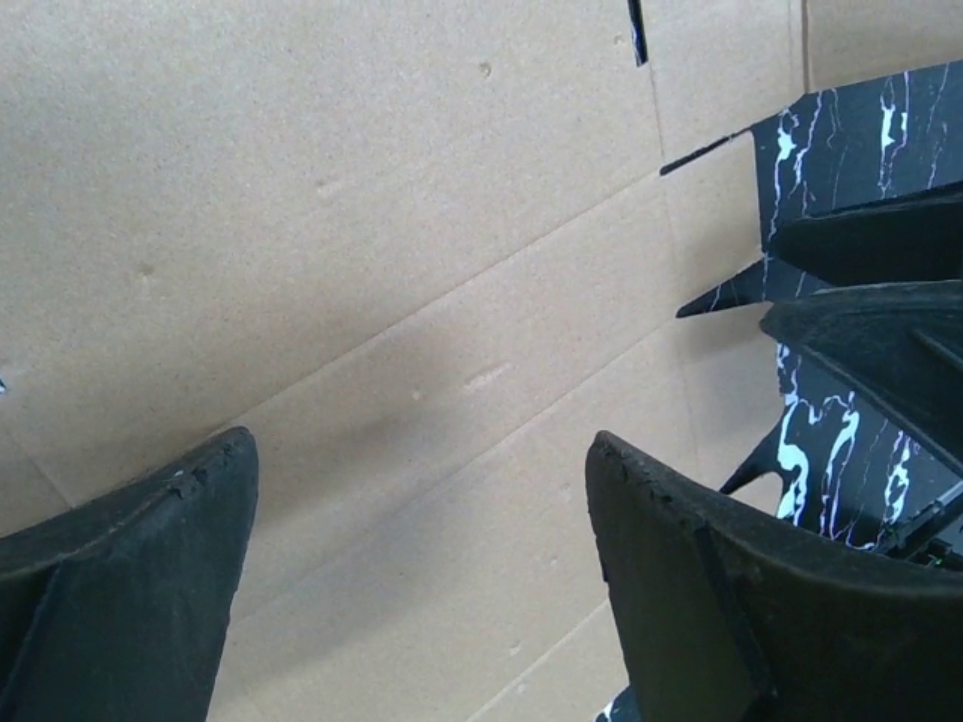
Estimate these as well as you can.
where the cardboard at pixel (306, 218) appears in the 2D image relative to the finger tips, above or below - above
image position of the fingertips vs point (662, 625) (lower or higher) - higher
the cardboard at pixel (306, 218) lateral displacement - left: 0.025 m
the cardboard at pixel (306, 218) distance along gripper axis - 0.034 m
